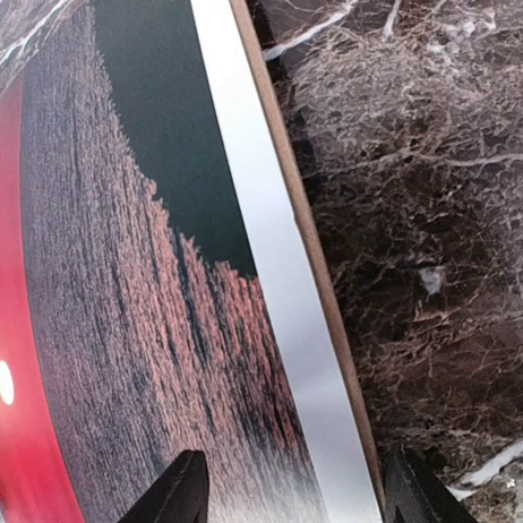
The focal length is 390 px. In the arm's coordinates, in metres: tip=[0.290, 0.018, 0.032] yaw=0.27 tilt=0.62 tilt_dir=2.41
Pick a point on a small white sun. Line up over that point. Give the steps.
Small white sun: at (6, 389)
Going straight down, the gripper lands at: (314, 449)
Offset right in the picture ~ -0.189 m
Offset up in the picture ~ -0.010 m (measured parallel to the ground, though from here the point appears above the landing spot)
Picture right, in the arm's axes = (cos(yaw), sin(yaw)) = (cos(0.27), sin(0.27)) = (0.964, 0.267)
Picture up, in the arm's axes = (-sin(yaw), cos(yaw)) = (-0.267, 0.964)
Move = offset right * picture right + offset up * picture up = -0.189 * (0.964, 0.267) + (-0.010) * (-0.267, 0.964) = (-0.180, -0.060) m
New position = tip + move = (0.290, 0.018) + (-0.180, -0.060) = (0.110, -0.042) m
Length of the move = sqrt((-0.180)**2 + (-0.060)**2) = 0.190 m
Lined up to begin with (within 0.02 m)? 0.190 >= 0.02, so no
